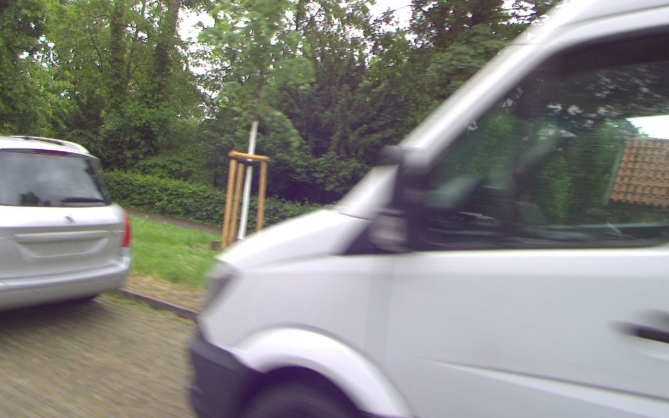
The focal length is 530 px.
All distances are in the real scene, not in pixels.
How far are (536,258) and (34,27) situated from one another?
62.1 feet

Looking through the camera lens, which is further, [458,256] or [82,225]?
[82,225]

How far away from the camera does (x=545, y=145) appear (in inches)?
69.2

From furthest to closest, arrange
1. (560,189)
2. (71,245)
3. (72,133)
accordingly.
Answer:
(72,133) > (71,245) > (560,189)

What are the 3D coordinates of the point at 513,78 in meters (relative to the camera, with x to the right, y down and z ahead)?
(0.60, -0.43, 1.84)

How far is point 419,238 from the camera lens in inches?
76.4

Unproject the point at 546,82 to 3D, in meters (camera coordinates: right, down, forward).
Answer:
(0.69, -0.40, 1.77)

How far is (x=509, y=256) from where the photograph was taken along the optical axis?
1.77 metres

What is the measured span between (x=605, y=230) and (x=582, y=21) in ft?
2.11

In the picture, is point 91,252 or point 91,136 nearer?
point 91,252

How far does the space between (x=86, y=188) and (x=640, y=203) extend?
4.01m

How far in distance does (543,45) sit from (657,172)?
0.52m

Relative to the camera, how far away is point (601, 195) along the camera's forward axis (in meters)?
1.65

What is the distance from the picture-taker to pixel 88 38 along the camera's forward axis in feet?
86.1

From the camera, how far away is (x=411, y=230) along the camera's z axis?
184 cm

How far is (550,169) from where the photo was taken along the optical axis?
1.76 m

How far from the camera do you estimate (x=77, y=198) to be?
14.2ft

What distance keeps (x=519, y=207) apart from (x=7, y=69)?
17.8 meters

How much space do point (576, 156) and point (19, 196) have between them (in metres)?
3.86

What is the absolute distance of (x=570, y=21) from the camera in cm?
177

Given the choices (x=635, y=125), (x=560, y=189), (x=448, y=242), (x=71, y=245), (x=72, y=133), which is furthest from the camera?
(x=72, y=133)

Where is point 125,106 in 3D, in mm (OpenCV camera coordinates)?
(-9260, -4374, 23095)

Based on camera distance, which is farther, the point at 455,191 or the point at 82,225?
the point at 82,225
